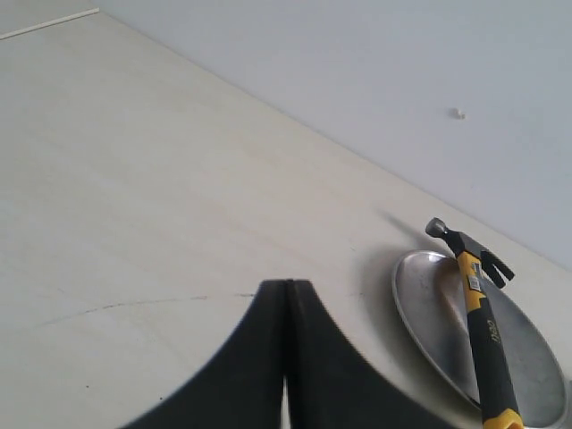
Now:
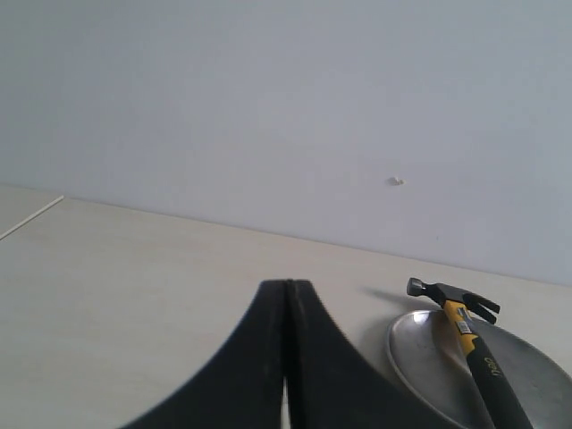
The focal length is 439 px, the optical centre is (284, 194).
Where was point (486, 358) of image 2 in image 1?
[489, 321]
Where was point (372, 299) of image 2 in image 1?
[387, 225]
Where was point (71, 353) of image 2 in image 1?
[76, 177]
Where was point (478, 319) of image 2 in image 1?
[487, 279]
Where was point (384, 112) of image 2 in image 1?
[481, 30]
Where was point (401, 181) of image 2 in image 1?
[463, 116]
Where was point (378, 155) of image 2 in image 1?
[451, 79]
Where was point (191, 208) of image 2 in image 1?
[230, 70]
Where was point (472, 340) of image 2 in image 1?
[479, 299]
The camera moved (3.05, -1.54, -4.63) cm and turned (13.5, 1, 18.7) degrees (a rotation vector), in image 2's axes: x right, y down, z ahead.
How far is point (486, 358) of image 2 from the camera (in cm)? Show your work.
In image 1: (489, 321)
Lens distortion: small
Without the rotation = (489, 321) rotated by (-13.5, -1, -18.7) degrees = (546, 359)
Disparity in x = 546 − 486 = 60 px
Pixels from centre = 546 − 284 = 262 px
Depth = (focal length × move right − pixels from centre × move ahead) ÷ disparity = (439 × 3.05 − 262 × (-4.63)) ÷ 60 = (1338.95 − (-1213.06)) ÷ 60 = 2552.01 ÷ 60 = 42.5 cm
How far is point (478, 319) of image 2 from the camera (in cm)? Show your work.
In image 1: (487, 279)
Lens distortion: small
Without the rotation = (487, 279) rotated by (-13.5, -1, -18.7) degrees = (524, 316)
Disparity in x = 524 − 478 = 46 px
Pixels from centre = 524 − 284 = 240 px
Depth = (focal length × move right − pixels from centre × move ahead) ÷ disparity = (439 × 3.05 − 240 × (-4.63)) ÷ 46 = (1338.95 − (-1111.2)) ÷ 46 = 2450.15 ÷ 46 = 53.3 cm
